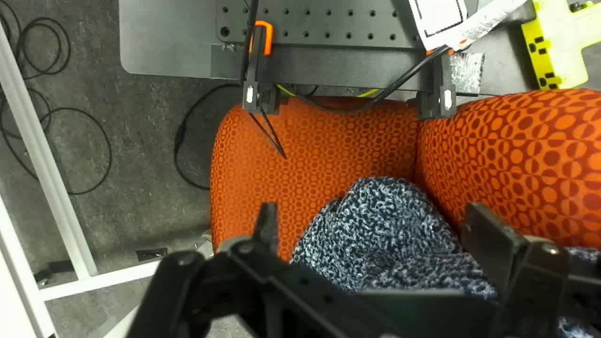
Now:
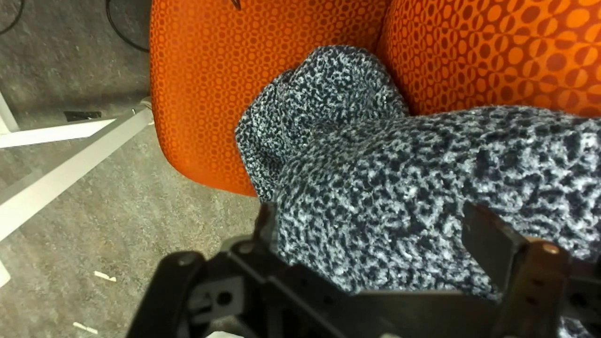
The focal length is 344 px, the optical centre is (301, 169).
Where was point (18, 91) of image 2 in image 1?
[99, 237]
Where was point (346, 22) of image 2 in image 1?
[382, 151]
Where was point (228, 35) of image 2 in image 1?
[277, 176]
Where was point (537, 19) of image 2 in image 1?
[560, 162]
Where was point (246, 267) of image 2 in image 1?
on the gripper
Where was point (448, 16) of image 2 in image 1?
[474, 156]
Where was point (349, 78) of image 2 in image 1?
[393, 206]
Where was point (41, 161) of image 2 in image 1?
[113, 301]
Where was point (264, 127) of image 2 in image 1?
[317, 257]
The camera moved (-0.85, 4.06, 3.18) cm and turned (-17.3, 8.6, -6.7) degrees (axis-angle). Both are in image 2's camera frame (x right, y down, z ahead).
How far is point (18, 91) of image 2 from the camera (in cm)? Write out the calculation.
Same point in image 1: (99, 237)
Lens distortion: small
Corrected for the turn = (99, 237) rotated by (17.3, -8.6, 6.7) degrees = (22, 104)
Disparity in y = 104 - 91 = 13 px
Pixels from centre = 104 - 169 = -65 px
Depth = (focal length · move down - pixels from centre · move ahead) / disparity = (344 · 4.06 - (-65) · 3.18) / 13 = (1396.64 - (-206.7)) / 13 = 1603.34 / 13 = 123.3 cm
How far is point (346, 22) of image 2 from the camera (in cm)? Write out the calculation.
Same point in image 1: (382, 151)
Lens distortion: small
Corrected for the turn = (382, 151) rotated by (17.3, -8.6, 6.7) degrees = (340, 51)
Disparity in y = 51 - 22 = 29 px
Pixels from centre = 51 - 169 = -118 px
Depth = (focal length · move down - pixels from centre · move ahead) / disparity = (344 · 4.06 - (-118) · 3.18) / 29 = (1396.64 - (-375.24)) / 29 = 1771.88 / 29 = 61.1 cm
